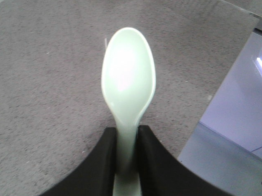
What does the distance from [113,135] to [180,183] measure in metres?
0.044

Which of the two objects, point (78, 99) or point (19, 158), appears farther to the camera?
point (78, 99)

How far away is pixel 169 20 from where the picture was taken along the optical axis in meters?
0.575

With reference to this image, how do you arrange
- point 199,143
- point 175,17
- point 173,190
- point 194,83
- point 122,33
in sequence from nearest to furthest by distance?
point 173,190 < point 122,33 < point 194,83 < point 175,17 < point 199,143

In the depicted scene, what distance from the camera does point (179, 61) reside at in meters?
0.500

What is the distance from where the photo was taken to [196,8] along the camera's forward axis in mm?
607

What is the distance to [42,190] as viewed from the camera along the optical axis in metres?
0.340

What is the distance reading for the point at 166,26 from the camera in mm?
562

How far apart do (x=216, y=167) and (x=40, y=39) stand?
3.808 ft

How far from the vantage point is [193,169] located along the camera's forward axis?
1207 millimetres

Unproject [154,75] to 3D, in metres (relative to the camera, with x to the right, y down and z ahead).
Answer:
(0.014, -0.014, 0.121)

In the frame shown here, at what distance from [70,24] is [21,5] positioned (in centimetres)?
16.4

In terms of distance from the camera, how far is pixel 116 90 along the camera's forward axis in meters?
0.124

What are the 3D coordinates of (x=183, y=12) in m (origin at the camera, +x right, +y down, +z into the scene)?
(0.156, -0.253, 0.596)

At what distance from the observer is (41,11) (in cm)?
55.6

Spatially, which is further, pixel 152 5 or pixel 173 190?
pixel 152 5

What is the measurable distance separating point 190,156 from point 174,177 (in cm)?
125.5
